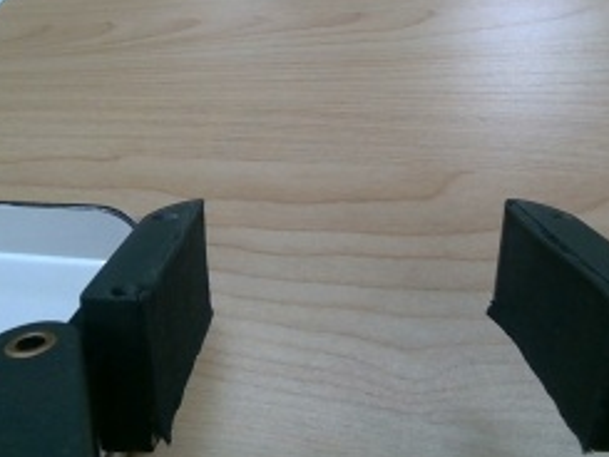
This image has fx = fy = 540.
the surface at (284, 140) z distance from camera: 20.8 cm
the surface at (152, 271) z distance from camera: 7.5 cm
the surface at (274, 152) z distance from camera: 20.5 cm
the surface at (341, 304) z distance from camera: 16.2 cm
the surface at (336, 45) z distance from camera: 23.7 cm
